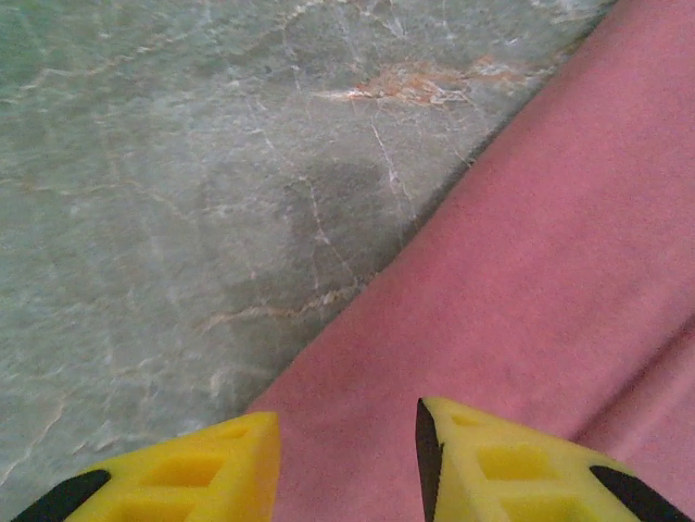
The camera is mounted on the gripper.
- lens-to-spot at pixel <660, 83> distance: 4 in
- the spot at pixel <573, 88> observed depth: 4 in
- the spot at pixel <512, 262> depth estimate: 5 in
- depth at the spot at pixel <510, 211>: 5 in
- camera-to-spot at pixel <264, 44> distance: 4 in
- the spot at pixel <665, 268> camera depth: 5 in
- sensor-to-spot at pixel <91, 339> distance: 5 in
